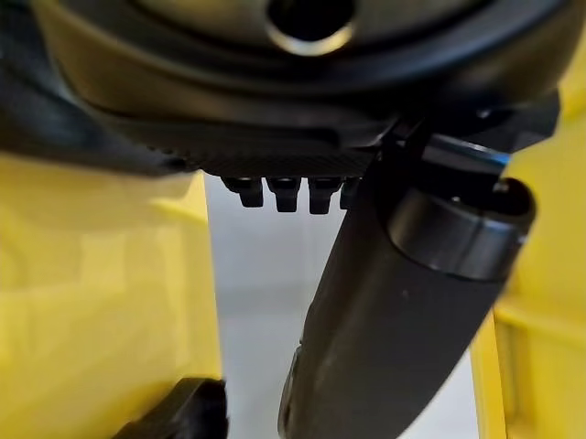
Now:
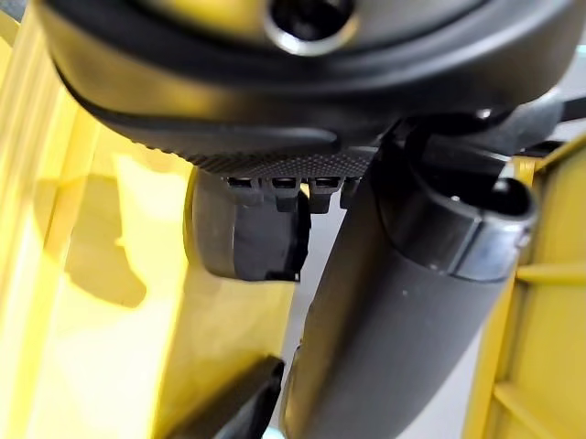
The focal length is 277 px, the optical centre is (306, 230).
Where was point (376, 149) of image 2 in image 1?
on the gripper
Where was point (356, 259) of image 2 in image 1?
on the gripper
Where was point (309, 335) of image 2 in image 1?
on the gripper
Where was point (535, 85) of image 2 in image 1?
on the gripper
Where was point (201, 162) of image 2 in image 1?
on the gripper
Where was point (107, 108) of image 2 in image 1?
on the gripper
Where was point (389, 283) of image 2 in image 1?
on the gripper
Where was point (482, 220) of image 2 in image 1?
on the gripper
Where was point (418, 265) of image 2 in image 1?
on the gripper
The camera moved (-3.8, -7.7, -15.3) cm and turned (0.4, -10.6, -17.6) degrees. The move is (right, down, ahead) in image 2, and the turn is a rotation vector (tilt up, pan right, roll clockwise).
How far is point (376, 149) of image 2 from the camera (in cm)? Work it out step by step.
In image 1: it moves with the camera, so can't triangulate
Estimated depth ≈ 6.2 cm
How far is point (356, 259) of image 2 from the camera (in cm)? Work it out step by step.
In image 1: it moves with the camera, so can't triangulate
Estimated depth ≈ 5.8 cm
